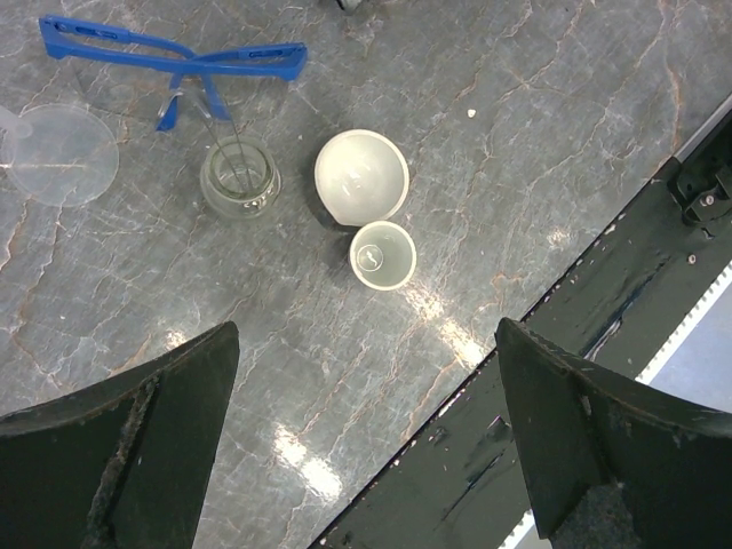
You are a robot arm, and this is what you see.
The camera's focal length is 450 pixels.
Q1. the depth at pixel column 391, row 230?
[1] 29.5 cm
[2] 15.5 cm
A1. 1

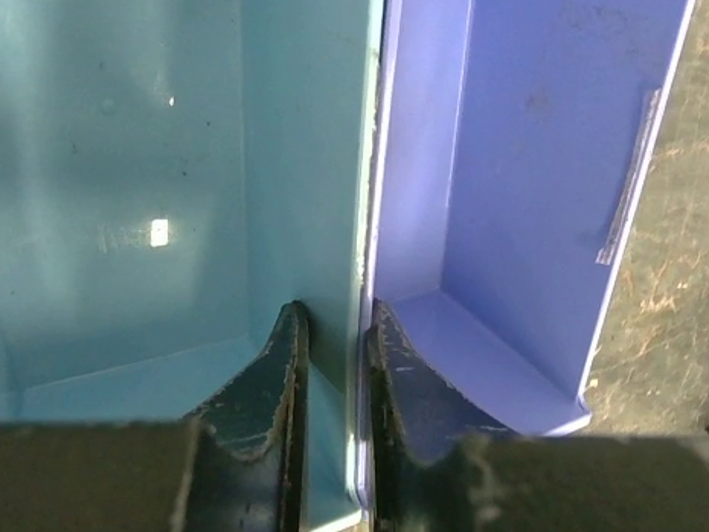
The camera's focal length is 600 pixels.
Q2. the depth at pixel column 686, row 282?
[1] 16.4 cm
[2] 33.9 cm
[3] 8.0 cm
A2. 2

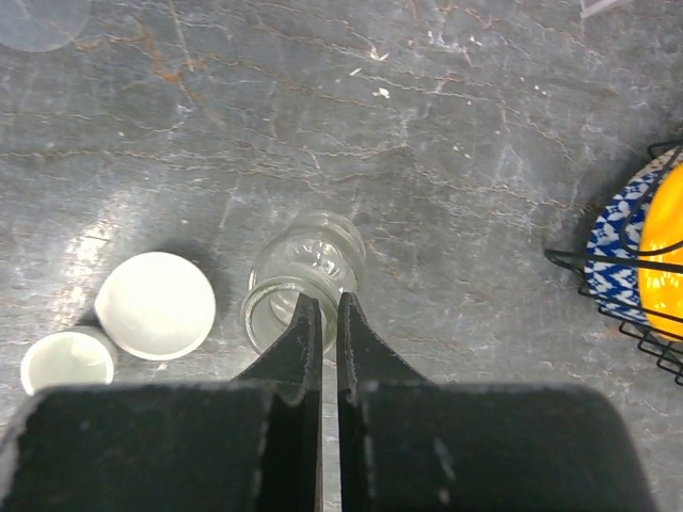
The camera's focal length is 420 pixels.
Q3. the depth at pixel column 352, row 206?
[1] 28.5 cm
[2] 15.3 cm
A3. 1

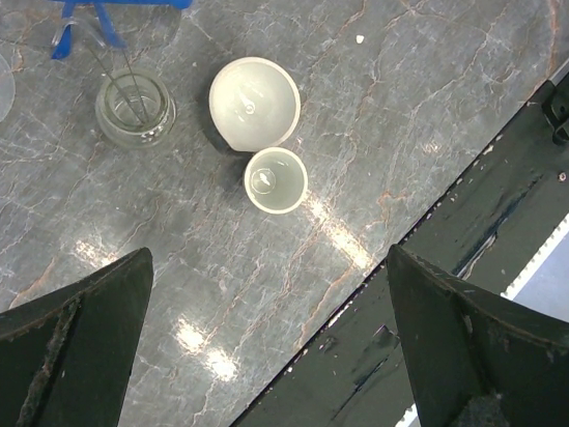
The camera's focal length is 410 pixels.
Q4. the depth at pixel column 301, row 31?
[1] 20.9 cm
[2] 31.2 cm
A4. 2

